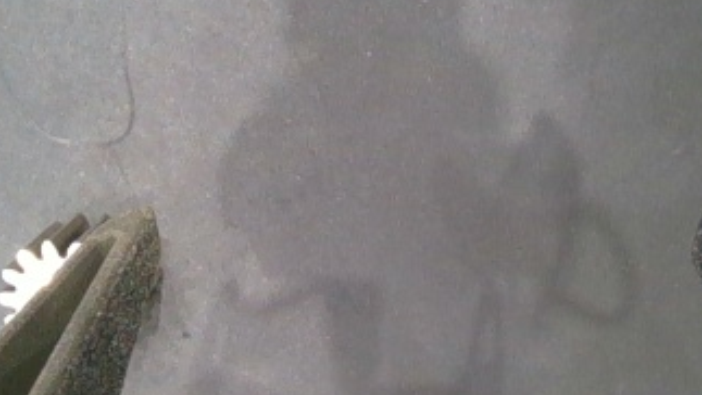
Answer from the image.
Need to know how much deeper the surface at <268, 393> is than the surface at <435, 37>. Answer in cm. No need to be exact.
by 4 centimeters
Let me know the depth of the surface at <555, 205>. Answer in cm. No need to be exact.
About 27 centimeters.
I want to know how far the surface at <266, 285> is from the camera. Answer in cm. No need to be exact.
Somewhere near 28 centimeters.
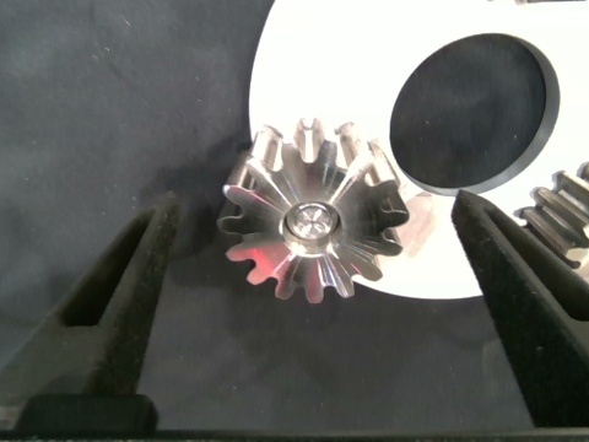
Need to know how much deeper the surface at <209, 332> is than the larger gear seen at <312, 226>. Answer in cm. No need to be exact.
by 7 centimeters
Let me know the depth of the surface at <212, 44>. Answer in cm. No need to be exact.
About 12 centimeters.
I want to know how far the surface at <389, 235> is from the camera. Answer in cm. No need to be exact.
Somewhere near 11 centimeters.
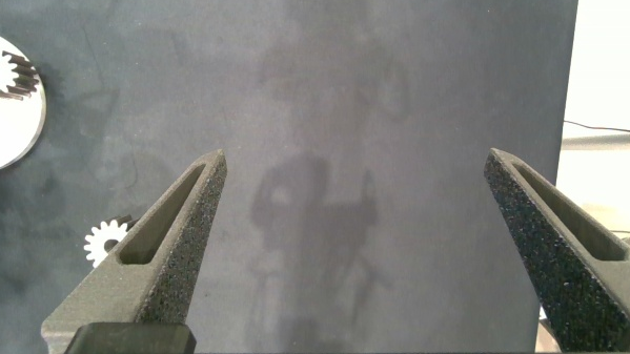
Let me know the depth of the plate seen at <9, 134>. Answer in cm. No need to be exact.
About 33 centimeters.
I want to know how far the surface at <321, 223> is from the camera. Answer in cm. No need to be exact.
Somewhere near 36 centimeters.
